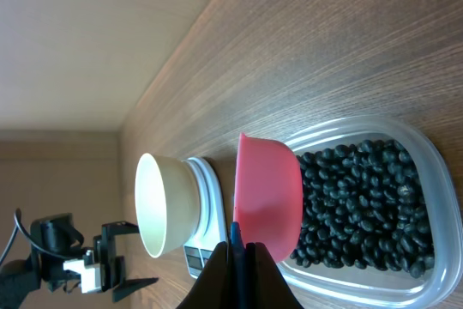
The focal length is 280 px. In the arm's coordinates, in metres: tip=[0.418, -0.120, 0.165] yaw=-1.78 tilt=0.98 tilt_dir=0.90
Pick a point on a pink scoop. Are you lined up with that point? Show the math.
Pink scoop: at (268, 180)
Where the gripper would land, going straight down: (416, 202)
Error right in the picture ≈ -0.026 m
Error up in the picture ≈ 0.020 m
Picture right, in the arm's axes = (cos(yaw), sin(yaw)) = (cos(-1.78), sin(-1.78)) = (-0.208, -0.978)
Picture up, in the arm's axes = (-sin(yaw), cos(yaw)) = (0.978, -0.208)
Move = error right * picture right + error up * picture up = -0.026 * (-0.208, -0.978) + 0.020 * (0.978, -0.208) = (0.025, 0.021) m
Target = tip + move = (0.418, -0.120) + (0.025, 0.021) = (0.443, -0.099) m
Distance to move = sqrt(0.025^2 + 0.021^2) = 0.033 m
Lined up (within 0.02 m)? 0.033 >= 0.02, so no
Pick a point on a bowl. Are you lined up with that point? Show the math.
Bowl: at (371, 287)
Where the gripper would land, going straight down: (416, 202)
Error right in the picture ≈ -0.017 m
Error up in the picture ≈ -0.058 m
Picture right, in the arm's axes = (cos(yaw), sin(yaw)) = (cos(-1.78), sin(-1.78)) = (-0.208, -0.978)
Picture up, in the arm's axes = (-sin(yaw), cos(yaw)) = (0.978, -0.208)
Move = error right * picture right + error up * picture up = -0.017 * (-0.208, -0.978) + (-0.058) * (0.978, -0.208) = (-0.053, 0.029) m
Target = tip + move = (0.418, -0.120) + (-0.053, 0.029) = (0.365, -0.091) m
Distance to move = sqrt((-0.053)^2 + 0.029^2) = 0.060 m
Lined up (within 0.02 m)? 0.060 >= 0.02, so no
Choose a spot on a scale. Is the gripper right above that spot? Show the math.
Scale: at (209, 234)
Where the gripper would land, going straight down: (416, 202)
Error right in the picture ≈ -0.311 m
Error up in the picture ≈ -0.111 m
Picture right, in the arm's axes = (cos(yaw), sin(yaw)) = (cos(-1.78), sin(-1.78)) = (-0.208, -0.978)
Picture up, in the arm's axes = (-sin(yaw), cos(yaw)) = (0.978, -0.208)
Move = error right * picture right + error up * picture up = -0.311 * (-0.208, -0.978) + (-0.111) * (0.978, -0.208) = (-0.044, 0.327) m
Target = tip + move = (0.418, -0.120) + (-0.044, 0.327) = (0.374, 0.207) m
Distance to move = sqrt((-0.044)^2 + 0.327^2) = 0.330 m
Lined up (within 0.02 m)? 0.330 >= 0.02, so no
